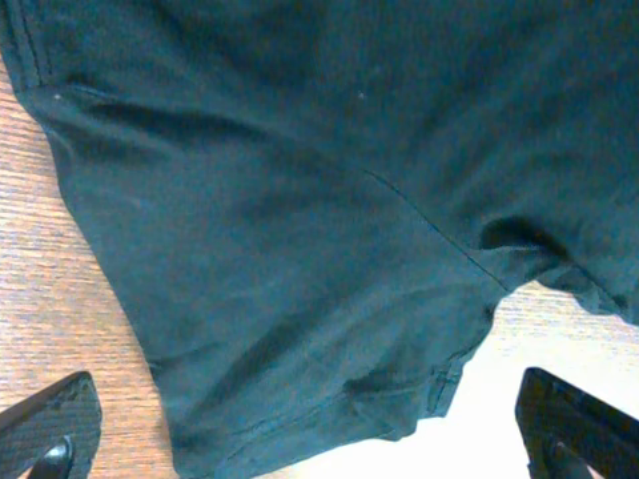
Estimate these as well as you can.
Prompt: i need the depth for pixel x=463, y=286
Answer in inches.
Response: 7.2 in

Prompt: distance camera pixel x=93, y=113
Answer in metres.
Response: 0.115 m

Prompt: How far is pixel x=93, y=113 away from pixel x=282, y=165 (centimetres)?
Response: 5.6 cm

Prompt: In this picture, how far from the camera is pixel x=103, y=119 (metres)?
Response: 0.116 m

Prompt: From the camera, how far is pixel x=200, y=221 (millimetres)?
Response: 138 mm

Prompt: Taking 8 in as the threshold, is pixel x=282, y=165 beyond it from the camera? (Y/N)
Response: N

